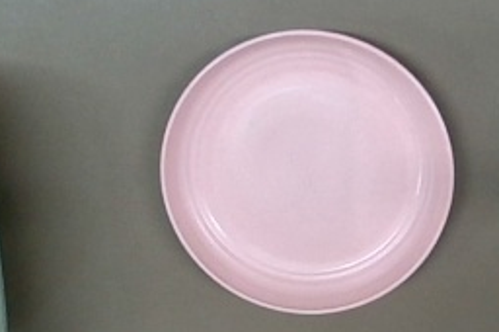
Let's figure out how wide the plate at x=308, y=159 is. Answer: Around 198mm
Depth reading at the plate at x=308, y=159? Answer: Around 528mm
